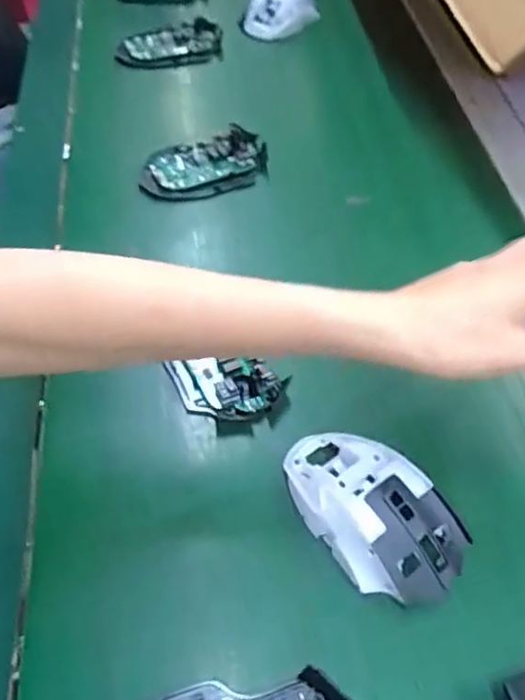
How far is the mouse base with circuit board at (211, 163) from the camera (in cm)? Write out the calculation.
Opposite edges: (139, 188), (266, 145)
Actual size ≈ 12.2 cm
Size in the image = √((266 − 139)² + (188 − 145)²) = 134 px
Focal length ≈ 610 px
Depth = focal length × actual size ÷ size in the image = 610 × 12.2 ÷ 134 = 55.5 cm
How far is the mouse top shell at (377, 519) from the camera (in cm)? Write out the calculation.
Opposite edges: (308, 436), (440, 599)
Actual size ≈ 12.0 cm
Size in the image = √((440 − 308)² + (599 − 436)²) = 210 px
Depth = focal length × actual size ÷ size in the image = 610 × 12.0 ÷ 210 = 34.9 cm
